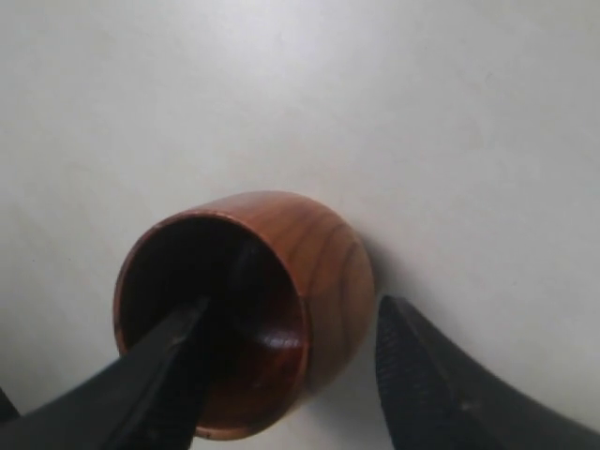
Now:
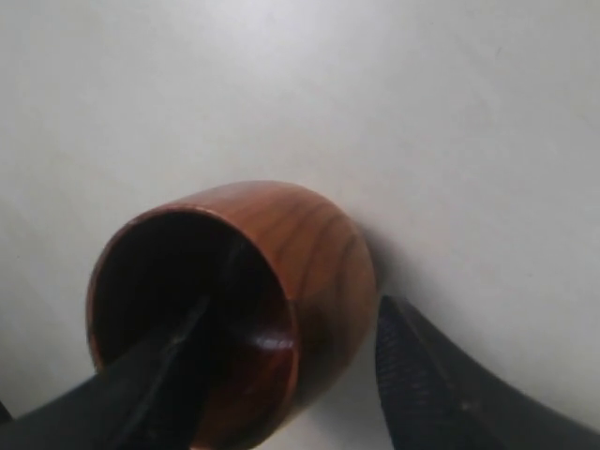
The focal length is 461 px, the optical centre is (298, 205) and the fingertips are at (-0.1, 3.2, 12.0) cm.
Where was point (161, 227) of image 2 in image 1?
[184, 231]
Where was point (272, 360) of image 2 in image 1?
[278, 358]
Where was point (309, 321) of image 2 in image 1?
[316, 318]
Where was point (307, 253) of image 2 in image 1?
[315, 257]
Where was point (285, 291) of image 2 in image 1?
[296, 288]
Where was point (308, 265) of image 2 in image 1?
[316, 268]
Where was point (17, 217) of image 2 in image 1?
[31, 225]
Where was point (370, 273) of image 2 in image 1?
[370, 278]
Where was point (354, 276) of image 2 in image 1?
[355, 280]
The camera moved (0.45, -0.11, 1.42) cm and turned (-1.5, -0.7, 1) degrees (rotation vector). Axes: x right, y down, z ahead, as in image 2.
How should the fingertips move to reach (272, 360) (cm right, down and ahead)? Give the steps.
Match in image 1: (278, 358)
Lens distortion: small
Corrected for the turn = (278, 358) rotated by (1.5, 0.7, -1) degrees = (286, 345)
Shift in y = 345 - 360 = -15 px
Pixels from centre = 345 - 205 = 140 px
Depth = (focal length * move down - pixels from centre * move ahead) / shift = (461 * (-0.11) - 140 * 1.42) / (-15) = (-50.71 - 198.8) / (-15) = -249.51 / (-15) = 16.6 cm
Right of the camera = (x - centre x) * depth / focal length = (272 - 298) * 16.6 / 461 = -0.9 cm
Down from the camera = (y - centre y) * depth / focal length = (360 - 205) * 16.6 / 461 = 5.6 cm
From the fingertips = (right, down, depth) - fingertips = (-0.9, 5.6, 16.6) - (-0.1, 3.2, 12.0) = (-0.8, 2.4, 4.6) cm
If I closed now, would that point be between the fingertips? no
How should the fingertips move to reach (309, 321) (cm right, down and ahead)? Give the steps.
Match in image 1: (316, 318)
Lens distortion: small
Corrected for the turn = (316, 318) rotated by (1.5, 0.7, -1) degrees = (323, 305)
Shift in y = 305 - 321 = -16 px
Pixels from centre = 305 - 205 = 100 px
Depth = (focal length * move down - pixels from centre * move ahead) / shift = (461 * (-0.11) - 100 * 1.42) / (-16) = (-50.71 - 142) / (-16) = -192.71 / (-16) = 12.0 cm
Right of the camera = (x - centre x) * depth / focal length = (309 - 298) * 12.0 / 461 = 0.3 cm
Down from the camera = (y - centre y) * depth / focal length = (321 - 205) * 12.0 / 461 = 3.0 cm
From the fingertips = (right, down, depth) - fingertips = (0.3, 3.0, 12.0) - (-0.1, 3.2, 12.0) = (0.4, -0.2, 0.0) cm
If I closed now, would that point be between the fingertips? yes
